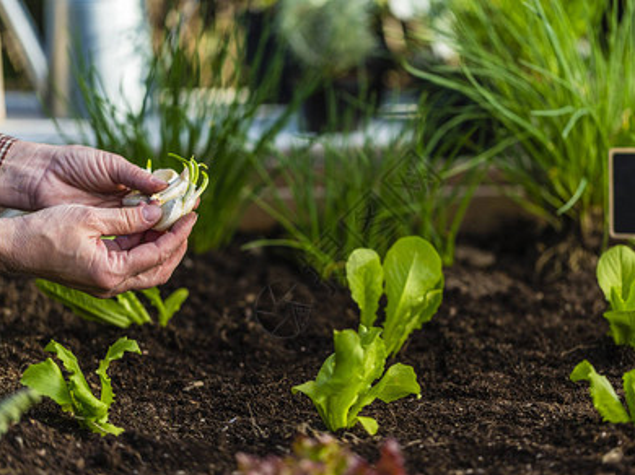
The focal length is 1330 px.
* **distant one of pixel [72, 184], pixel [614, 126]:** pixel [614, 126]
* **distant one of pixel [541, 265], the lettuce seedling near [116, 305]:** pixel [541, 265]
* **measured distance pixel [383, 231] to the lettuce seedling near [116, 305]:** 1.0 ft
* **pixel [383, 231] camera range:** 4.7 ft
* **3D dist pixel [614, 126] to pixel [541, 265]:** 0.6 ft
